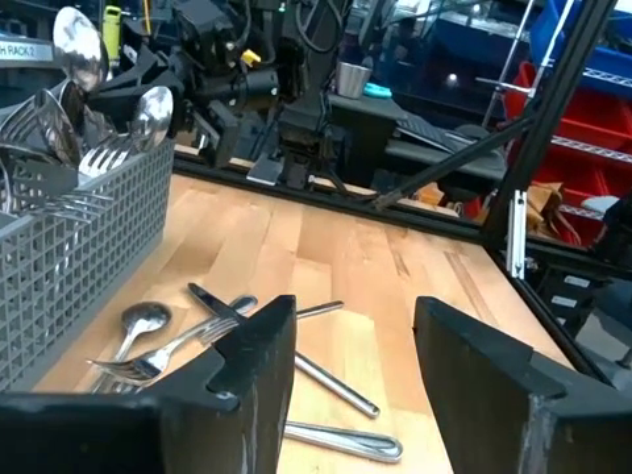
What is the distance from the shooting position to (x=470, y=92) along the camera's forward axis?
2.908m

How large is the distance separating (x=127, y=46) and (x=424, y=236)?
523mm

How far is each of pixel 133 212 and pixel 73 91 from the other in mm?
116

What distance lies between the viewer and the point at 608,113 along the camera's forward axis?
2099 mm

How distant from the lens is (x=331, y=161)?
107.4 cm

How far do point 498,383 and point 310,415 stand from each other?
284 millimetres

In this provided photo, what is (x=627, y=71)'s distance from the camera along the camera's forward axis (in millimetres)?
1920

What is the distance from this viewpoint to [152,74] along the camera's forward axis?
0.384 m

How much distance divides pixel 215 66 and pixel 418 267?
383 mm

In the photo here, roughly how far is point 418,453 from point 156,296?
0.882 feet

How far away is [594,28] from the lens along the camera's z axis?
60.0cm

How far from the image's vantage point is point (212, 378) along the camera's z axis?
0.064 metres

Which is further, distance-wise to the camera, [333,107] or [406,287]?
[333,107]

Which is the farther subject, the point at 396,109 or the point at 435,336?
the point at 396,109

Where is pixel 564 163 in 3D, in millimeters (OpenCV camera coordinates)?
(1259, -370, 2191)

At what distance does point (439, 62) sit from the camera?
290.9 centimetres

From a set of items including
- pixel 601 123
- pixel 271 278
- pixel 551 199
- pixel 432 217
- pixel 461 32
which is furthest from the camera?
pixel 461 32

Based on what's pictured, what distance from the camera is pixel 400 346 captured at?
17.03 inches

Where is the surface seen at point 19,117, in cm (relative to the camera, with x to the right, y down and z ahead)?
(-22.2, -8.9, 31.0)

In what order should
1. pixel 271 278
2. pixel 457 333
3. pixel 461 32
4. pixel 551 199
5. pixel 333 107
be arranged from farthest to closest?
1. pixel 461 32
2. pixel 551 199
3. pixel 333 107
4. pixel 271 278
5. pixel 457 333

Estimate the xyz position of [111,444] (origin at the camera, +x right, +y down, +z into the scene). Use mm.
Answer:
(-17, 17, 35)

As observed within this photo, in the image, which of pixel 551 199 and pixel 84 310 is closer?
pixel 84 310

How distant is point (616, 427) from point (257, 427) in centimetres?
4.9
